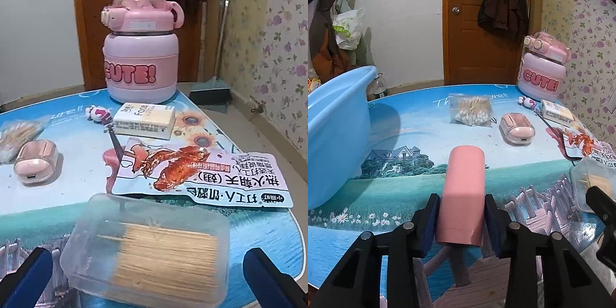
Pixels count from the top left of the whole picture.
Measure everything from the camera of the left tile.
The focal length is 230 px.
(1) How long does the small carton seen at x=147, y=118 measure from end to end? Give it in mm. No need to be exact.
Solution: 65
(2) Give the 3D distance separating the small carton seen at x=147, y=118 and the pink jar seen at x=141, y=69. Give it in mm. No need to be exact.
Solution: 73
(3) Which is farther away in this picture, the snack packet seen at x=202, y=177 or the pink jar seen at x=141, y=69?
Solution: pink jar
